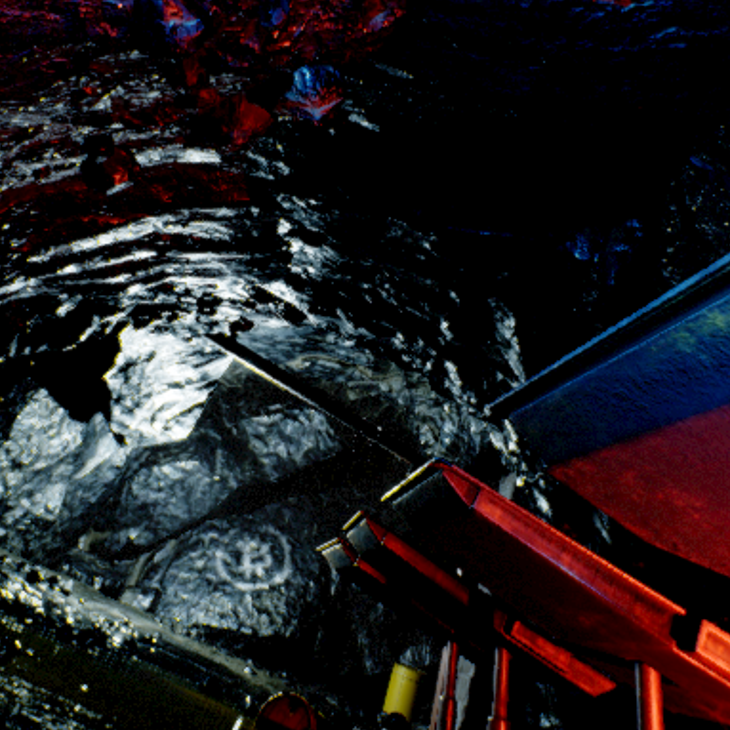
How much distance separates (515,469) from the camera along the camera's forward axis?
18.8ft

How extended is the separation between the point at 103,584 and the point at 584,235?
42.9 ft

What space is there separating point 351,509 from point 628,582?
12.9 metres

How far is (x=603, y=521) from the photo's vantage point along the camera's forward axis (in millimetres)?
4827

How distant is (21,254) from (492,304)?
3070 millimetres

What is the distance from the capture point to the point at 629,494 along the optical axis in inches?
118

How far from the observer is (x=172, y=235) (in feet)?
12.7

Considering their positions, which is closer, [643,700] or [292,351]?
[643,700]

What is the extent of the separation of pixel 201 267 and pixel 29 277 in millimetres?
1200

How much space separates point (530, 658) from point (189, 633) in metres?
7.85

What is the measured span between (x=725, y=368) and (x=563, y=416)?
89 cm

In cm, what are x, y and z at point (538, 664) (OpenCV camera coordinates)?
(187, 320, 723)

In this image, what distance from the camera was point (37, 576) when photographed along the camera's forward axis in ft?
31.9

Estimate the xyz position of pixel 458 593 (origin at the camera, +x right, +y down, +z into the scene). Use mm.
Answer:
(987, 2415, 7033)

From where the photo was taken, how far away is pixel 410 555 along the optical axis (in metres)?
7.09

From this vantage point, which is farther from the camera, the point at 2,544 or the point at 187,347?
the point at 2,544

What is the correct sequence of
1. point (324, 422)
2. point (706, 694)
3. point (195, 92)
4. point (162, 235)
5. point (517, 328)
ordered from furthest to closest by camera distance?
point (324, 422) > point (706, 694) > point (517, 328) > point (162, 235) > point (195, 92)

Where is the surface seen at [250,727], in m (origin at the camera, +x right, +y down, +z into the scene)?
(-1.49, 4.54, 8.39)

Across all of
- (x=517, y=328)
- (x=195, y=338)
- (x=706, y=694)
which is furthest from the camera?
(x=195, y=338)

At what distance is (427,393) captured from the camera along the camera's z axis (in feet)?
40.6

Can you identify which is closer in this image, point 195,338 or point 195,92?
point 195,92

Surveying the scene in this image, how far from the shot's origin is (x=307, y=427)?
16482 millimetres

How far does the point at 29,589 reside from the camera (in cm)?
928
